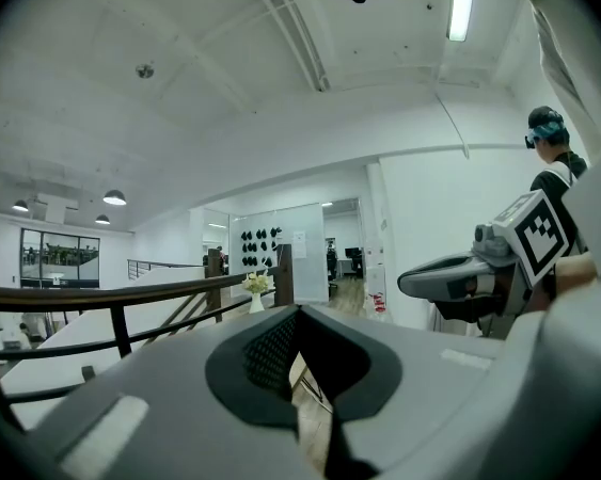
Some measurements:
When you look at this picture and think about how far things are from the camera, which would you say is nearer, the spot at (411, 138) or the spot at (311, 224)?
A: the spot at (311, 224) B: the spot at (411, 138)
B
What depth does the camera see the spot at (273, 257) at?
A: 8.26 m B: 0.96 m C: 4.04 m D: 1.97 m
C
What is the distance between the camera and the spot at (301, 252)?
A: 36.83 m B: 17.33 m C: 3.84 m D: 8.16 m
C
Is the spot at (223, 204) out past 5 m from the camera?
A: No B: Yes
A
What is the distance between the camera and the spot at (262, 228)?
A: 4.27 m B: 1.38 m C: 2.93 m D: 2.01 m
A
